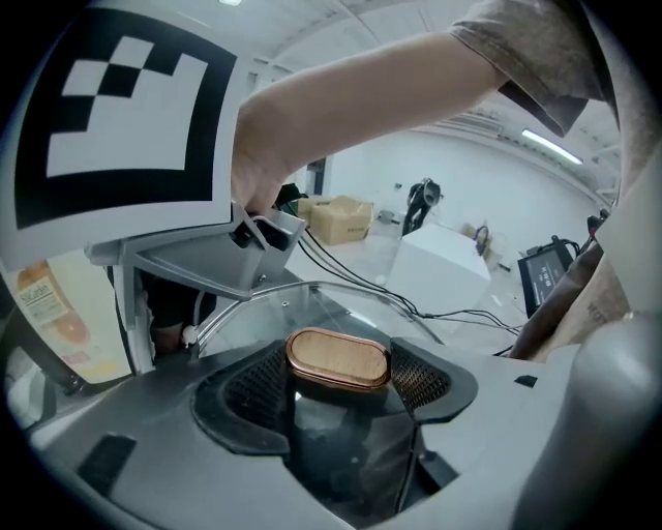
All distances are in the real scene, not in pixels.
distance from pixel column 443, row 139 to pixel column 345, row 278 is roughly 4.24 metres
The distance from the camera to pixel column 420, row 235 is 1.45 metres.
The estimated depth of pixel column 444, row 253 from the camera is 1.12 metres.
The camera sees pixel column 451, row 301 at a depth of 1.08 metres.
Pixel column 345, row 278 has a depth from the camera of 1.65 metres.
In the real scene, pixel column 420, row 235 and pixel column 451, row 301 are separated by 0.70 metres, point to point.
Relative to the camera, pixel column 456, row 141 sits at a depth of 2.60 metres.
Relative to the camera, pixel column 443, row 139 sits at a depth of 2.78 metres.
